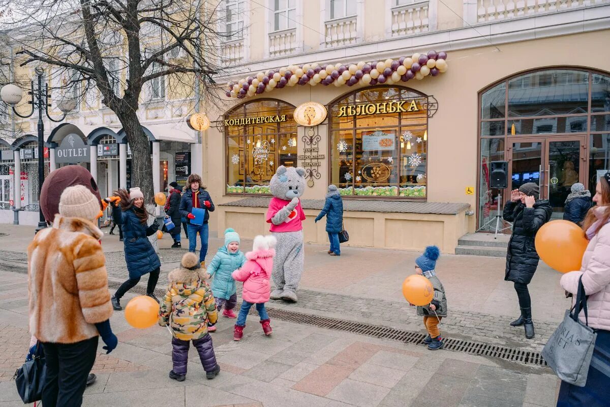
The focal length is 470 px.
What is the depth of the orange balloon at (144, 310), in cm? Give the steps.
Edge pixels: (124, 312), (159, 312)
True size: about 29.4 cm
Size in the image = 159 - 124 = 35 px
Depth = focal length * true size / size in the image = 470 * 29.4 / 35 = 394.8 cm
